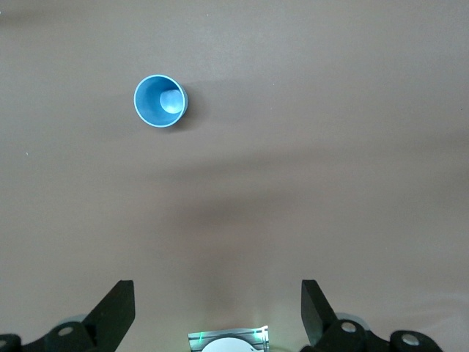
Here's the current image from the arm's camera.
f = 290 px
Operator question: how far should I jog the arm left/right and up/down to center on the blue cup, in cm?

Left: 13.5 cm and up: 18.0 cm.

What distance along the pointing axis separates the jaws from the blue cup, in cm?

Approx. 38.5 cm.

